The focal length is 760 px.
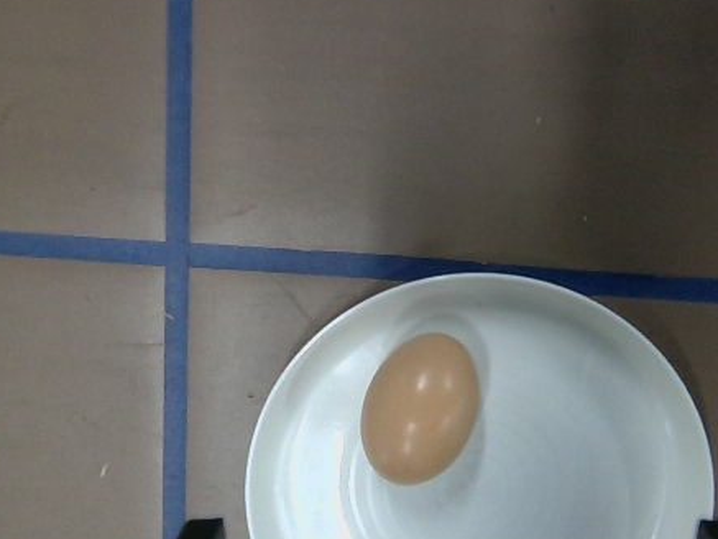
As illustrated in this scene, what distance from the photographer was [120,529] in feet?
1.165

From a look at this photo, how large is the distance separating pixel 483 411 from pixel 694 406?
0.281 feet

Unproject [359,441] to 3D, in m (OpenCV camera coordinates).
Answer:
(0.000, 0.075, 0.332)

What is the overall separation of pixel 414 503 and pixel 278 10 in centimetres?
22.0

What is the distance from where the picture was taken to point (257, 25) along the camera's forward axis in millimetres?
320

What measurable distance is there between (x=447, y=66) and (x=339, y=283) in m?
0.102

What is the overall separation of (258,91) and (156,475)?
17.9cm

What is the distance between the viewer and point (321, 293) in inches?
13.07

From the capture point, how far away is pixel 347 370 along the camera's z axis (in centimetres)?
32.8

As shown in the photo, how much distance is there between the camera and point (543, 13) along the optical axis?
309 millimetres

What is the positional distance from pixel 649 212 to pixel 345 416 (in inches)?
6.13

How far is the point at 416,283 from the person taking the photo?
12.30 inches

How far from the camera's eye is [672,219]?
1.031 feet

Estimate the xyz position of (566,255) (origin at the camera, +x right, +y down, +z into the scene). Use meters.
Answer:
(0.088, -0.006, 0.320)

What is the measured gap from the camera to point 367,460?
333 mm

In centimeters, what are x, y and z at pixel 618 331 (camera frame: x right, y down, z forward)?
(10.6, 2.5, 30.6)

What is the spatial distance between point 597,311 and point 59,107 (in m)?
0.242

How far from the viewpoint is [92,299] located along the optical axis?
0.342m
